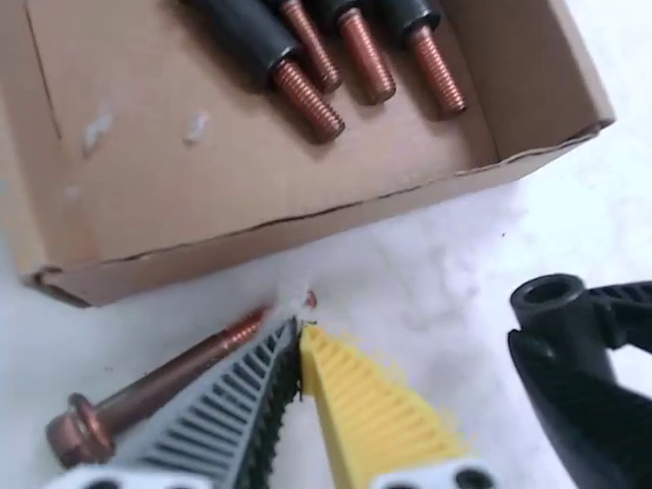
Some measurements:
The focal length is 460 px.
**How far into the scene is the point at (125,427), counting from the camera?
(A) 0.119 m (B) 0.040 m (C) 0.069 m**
(A) 0.119 m

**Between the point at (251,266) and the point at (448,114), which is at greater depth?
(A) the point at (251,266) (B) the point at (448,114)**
(B) the point at (448,114)

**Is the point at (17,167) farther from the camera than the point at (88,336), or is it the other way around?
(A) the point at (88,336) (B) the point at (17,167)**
(A) the point at (88,336)

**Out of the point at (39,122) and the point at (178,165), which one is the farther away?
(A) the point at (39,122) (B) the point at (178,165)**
(B) the point at (178,165)

